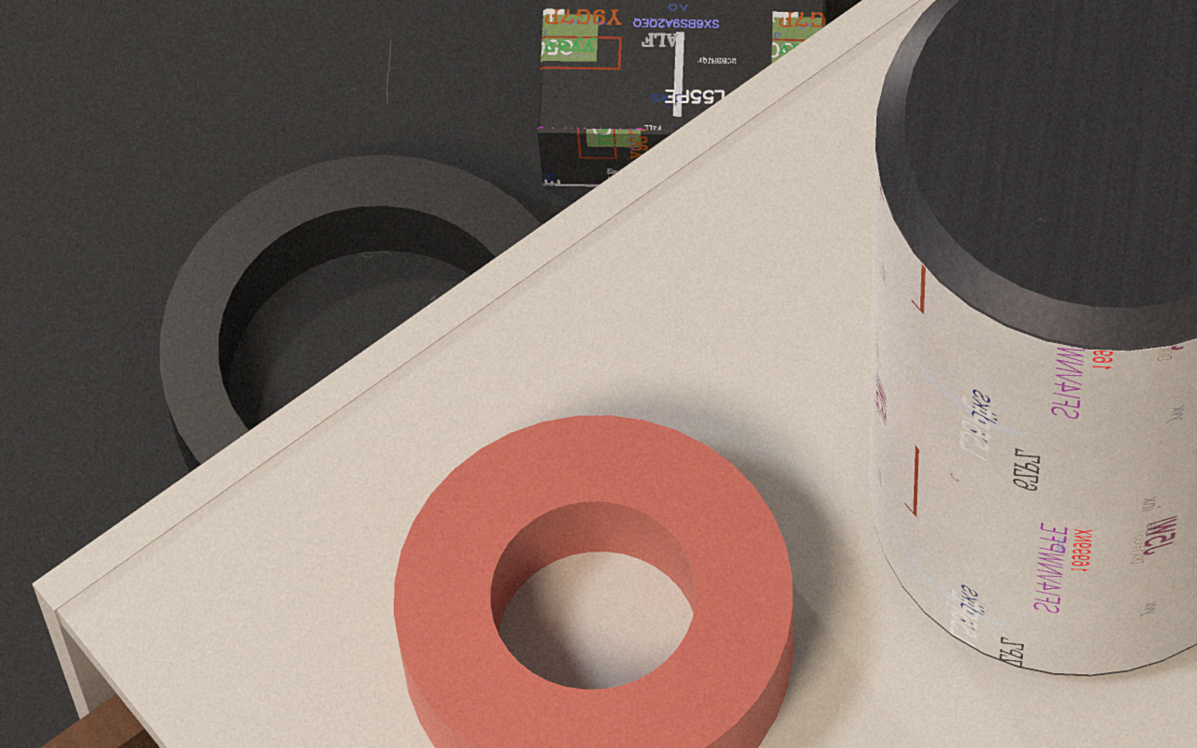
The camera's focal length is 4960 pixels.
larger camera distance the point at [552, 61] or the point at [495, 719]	the point at [552, 61]
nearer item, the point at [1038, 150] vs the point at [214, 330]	the point at [1038, 150]
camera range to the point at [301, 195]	1.24 metres
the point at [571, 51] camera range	1.25 metres
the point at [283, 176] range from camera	1.24 metres
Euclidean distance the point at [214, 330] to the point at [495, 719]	0.47 metres
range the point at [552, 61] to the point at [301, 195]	0.07 metres
